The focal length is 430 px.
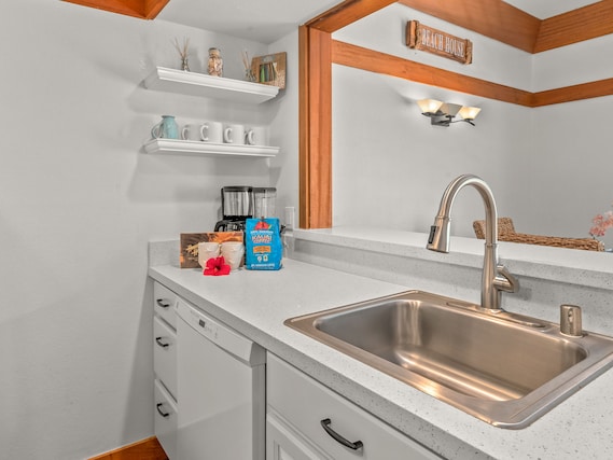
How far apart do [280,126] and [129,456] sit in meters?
1.75

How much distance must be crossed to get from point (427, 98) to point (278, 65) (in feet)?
4.27

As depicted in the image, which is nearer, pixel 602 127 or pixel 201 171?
pixel 201 171

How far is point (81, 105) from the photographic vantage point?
1.82 metres

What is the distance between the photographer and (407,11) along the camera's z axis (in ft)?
9.24

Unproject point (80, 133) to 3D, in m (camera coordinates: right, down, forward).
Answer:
(-0.96, -0.41, 1.83)

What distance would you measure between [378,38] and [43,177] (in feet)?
6.52

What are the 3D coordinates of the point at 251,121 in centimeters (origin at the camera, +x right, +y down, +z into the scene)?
(-29, -58, 229)

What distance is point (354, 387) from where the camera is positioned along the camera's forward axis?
0.79 meters

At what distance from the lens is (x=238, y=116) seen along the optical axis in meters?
2.24

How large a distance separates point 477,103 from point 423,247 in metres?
2.51

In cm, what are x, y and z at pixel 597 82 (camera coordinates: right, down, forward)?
(292, -148, 424)

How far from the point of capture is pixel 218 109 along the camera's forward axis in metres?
2.16

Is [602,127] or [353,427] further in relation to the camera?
[602,127]

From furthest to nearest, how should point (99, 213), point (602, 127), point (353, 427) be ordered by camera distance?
1. point (602, 127)
2. point (99, 213)
3. point (353, 427)

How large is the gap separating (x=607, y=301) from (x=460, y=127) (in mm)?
2591

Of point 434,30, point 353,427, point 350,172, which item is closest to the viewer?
point 353,427

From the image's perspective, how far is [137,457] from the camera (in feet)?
6.53

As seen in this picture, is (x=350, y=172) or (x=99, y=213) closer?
(x=99, y=213)

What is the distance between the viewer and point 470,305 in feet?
4.15

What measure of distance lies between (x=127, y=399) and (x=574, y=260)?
1.90 m

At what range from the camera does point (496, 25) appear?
3682 millimetres

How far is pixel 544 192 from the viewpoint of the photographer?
453 centimetres
